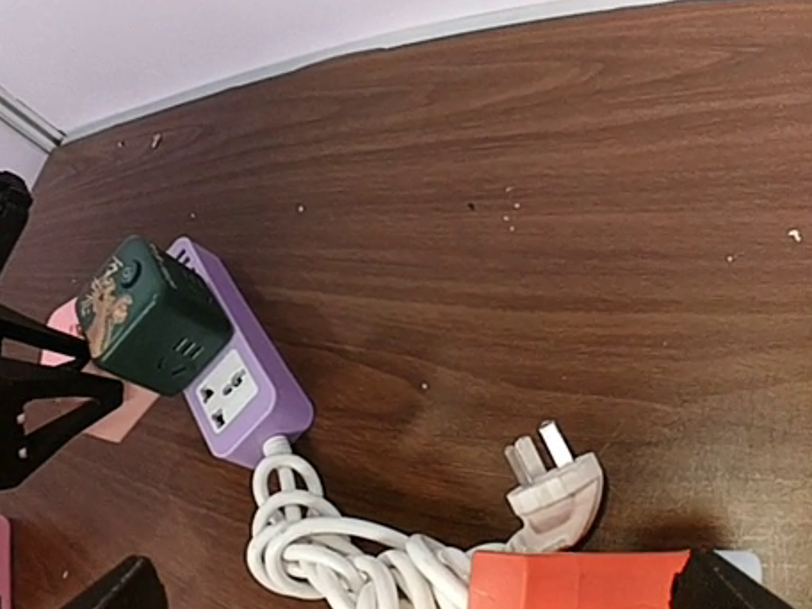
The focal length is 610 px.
Q1. From the camera's view, is the claim 'the plug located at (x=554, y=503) is not left of the green cube socket' mistaken?
A1. no

Q2. If the photo were mistakenly rotated 180 degrees and then flipped top-to-bottom, which side of centre would the plug be on, right or left?
A2. left

Q3. If fog creeps into the image from the bottom edge, which of the green cube socket or the plug is swallowed first?
A3. the plug

